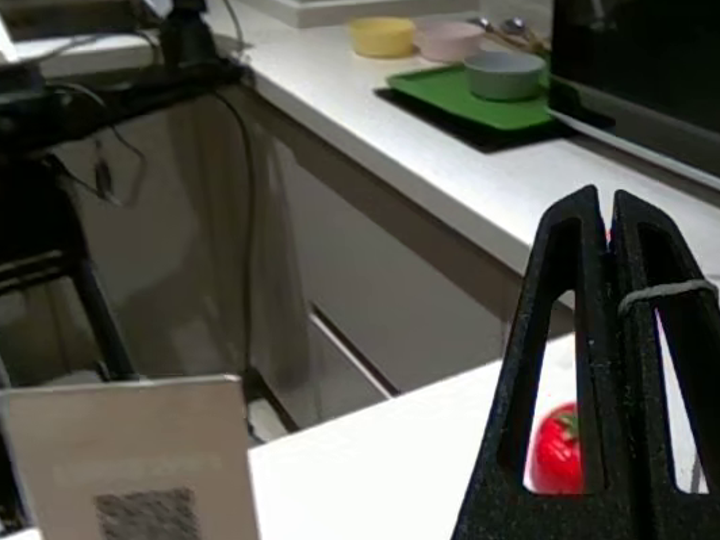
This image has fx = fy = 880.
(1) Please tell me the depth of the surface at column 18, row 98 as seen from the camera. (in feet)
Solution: 3.8
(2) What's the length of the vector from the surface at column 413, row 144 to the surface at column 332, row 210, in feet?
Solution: 0.9
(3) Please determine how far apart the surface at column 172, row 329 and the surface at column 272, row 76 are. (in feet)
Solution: 2.3
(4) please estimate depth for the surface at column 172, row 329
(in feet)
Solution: 6.2
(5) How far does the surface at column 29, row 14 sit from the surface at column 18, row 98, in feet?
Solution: 2.4
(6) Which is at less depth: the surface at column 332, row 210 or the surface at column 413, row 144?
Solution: surface at column 413, row 144
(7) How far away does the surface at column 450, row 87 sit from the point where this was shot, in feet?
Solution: 4.1
